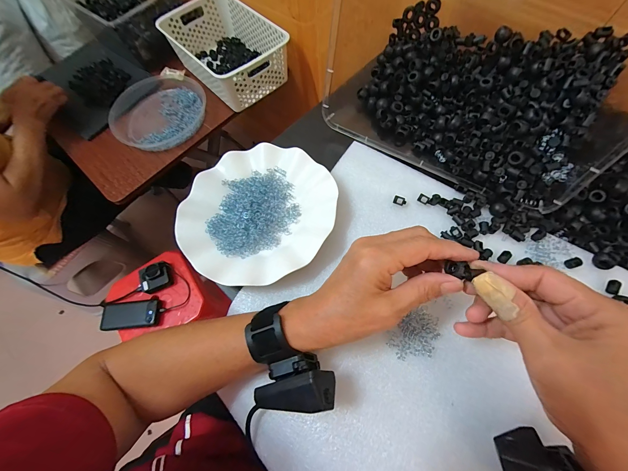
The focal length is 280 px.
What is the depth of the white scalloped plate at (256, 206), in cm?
32.6
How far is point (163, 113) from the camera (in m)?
0.685
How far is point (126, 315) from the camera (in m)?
0.744
